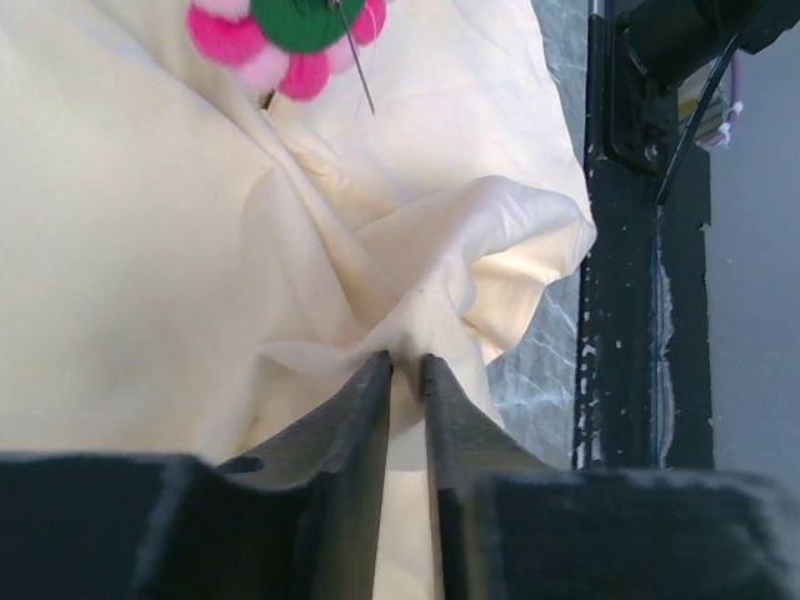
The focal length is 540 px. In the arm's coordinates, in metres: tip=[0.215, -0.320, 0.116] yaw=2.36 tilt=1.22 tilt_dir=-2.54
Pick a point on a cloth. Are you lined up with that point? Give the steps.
Cloth: pixel (175, 244)
Spot straight below the gripper: (407, 366)
Gap right in the image ≈ -0.063 m
Gap up in the image ≈ 0.060 m
Image right, in the arm's axes = (cos(yaw), sin(yaw)) = (cos(2.36), sin(2.36)) = (-0.710, 0.704)
Image up, in the arm's axes = (-sin(yaw), cos(yaw)) = (-0.704, -0.710)
Move = gap right * image right + gap up * image up = -0.063 * (-0.710, 0.704) + 0.060 * (-0.704, -0.710) = (0.002, -0.087) m
New position = tip + move = (0.215, -0.320) + (0.002, -0.087) = (0.217, -0.407) m
Length of the move = sqrt(0.002^2 + (-0.087)^2) = 0.087 m
Lined up (within 0.02 m)? 0.087 >= 0.02, so no
